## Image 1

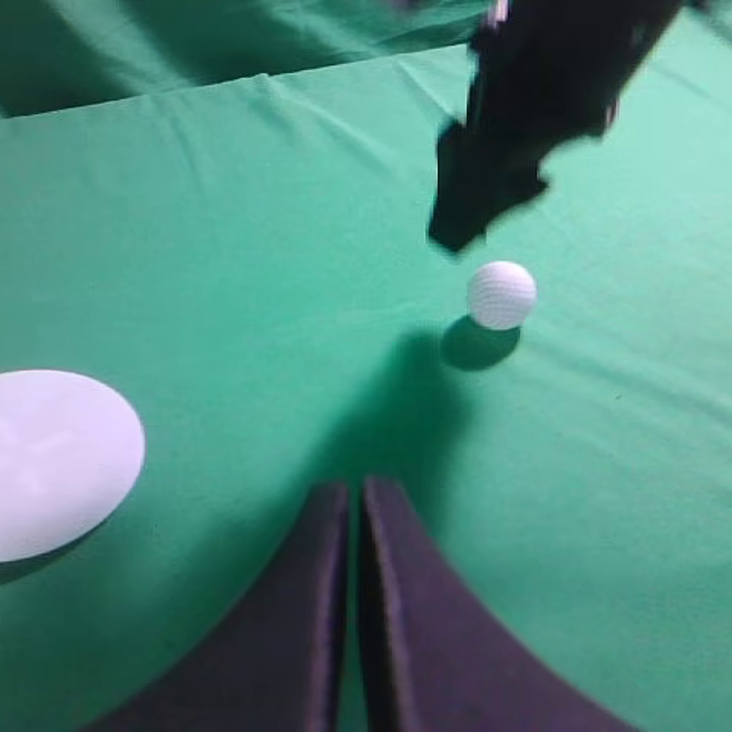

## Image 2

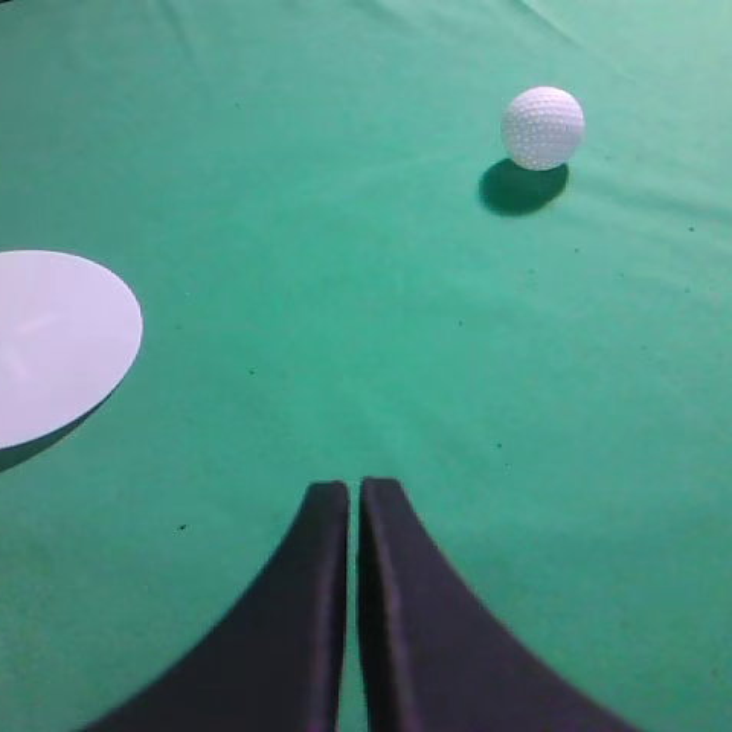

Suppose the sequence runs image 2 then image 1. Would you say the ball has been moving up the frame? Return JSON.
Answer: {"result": "no"}
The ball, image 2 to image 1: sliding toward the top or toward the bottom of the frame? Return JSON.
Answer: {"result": "toward the bottom"}
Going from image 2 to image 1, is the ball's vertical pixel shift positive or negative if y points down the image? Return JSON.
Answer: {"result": "positive"}
